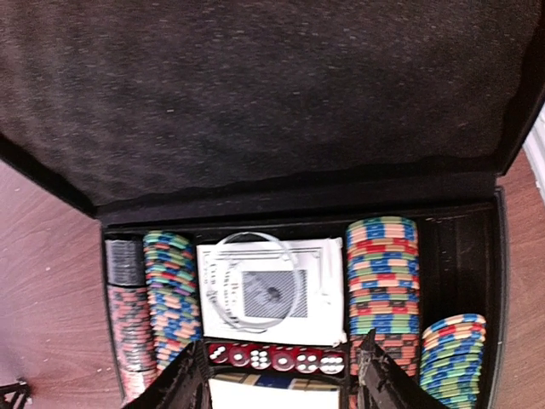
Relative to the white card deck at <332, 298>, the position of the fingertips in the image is lower.
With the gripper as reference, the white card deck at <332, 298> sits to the right.
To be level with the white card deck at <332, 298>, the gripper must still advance 2.3 in.
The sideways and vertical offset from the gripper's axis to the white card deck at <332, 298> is 1.2 in right and 1.0 in down.
